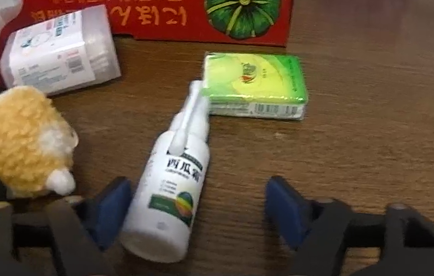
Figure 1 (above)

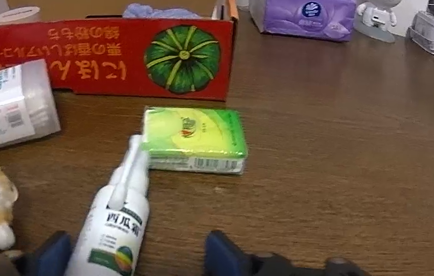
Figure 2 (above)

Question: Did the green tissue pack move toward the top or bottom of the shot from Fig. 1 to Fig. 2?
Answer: Bottom

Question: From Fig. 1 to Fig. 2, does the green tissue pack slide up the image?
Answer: No

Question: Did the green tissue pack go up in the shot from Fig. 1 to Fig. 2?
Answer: No

